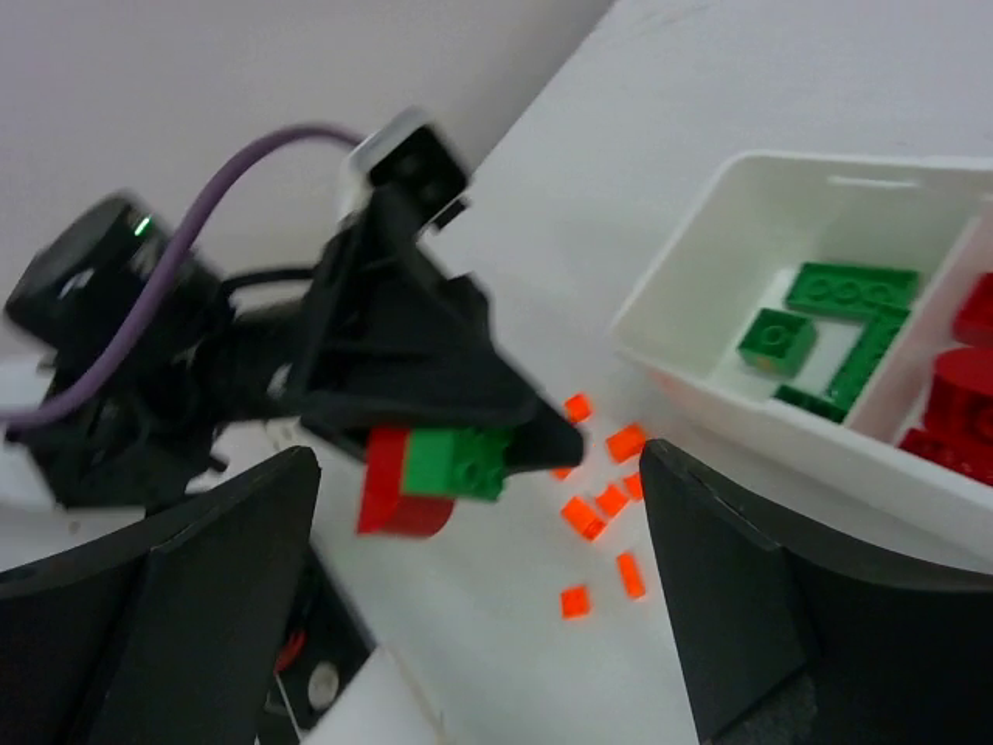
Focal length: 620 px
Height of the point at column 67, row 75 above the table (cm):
32.6
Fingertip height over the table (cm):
22.8
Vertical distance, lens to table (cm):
33.3
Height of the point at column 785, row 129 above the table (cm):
0.0
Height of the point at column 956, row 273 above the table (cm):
5.6
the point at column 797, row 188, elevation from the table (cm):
7.0
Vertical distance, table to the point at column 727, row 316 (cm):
2.1
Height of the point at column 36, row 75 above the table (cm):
34.1
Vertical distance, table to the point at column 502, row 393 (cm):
20.5
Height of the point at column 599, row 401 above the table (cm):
0.0
